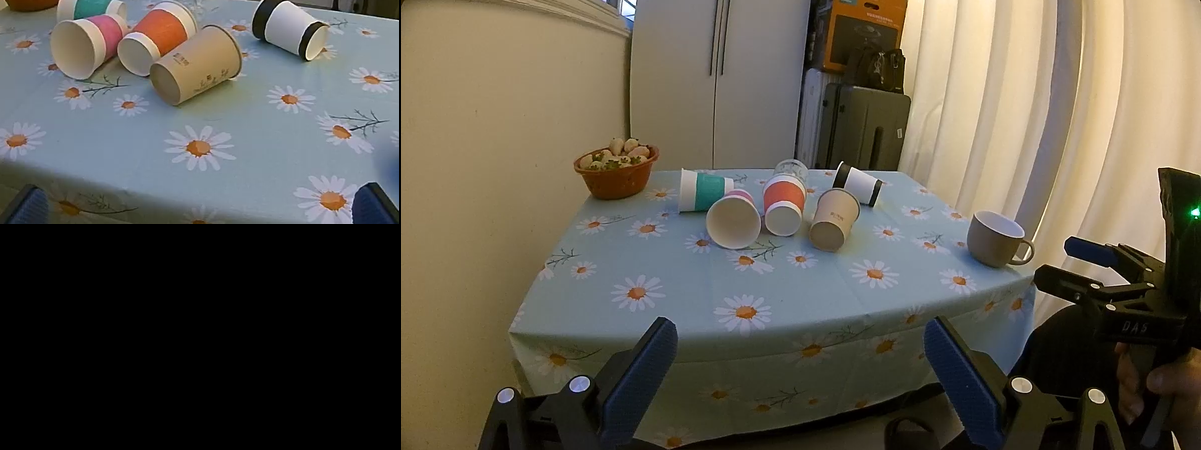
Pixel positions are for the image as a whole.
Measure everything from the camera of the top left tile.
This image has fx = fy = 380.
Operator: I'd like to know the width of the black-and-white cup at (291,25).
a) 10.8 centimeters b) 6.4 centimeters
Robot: b
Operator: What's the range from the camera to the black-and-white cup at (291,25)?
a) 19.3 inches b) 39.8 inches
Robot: a
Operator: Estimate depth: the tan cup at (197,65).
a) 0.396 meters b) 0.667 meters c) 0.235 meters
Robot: a
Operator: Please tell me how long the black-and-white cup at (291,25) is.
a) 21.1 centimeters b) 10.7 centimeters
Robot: b
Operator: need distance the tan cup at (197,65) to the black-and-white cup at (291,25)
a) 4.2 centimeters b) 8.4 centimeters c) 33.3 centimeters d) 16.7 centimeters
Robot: d
